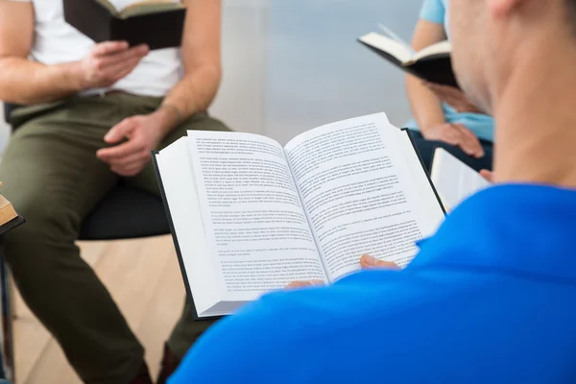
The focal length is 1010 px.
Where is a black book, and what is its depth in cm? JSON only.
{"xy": [291, 208], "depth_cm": 119.4}
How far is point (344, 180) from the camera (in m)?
1.23
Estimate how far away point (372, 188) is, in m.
1.22
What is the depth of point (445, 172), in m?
1.44
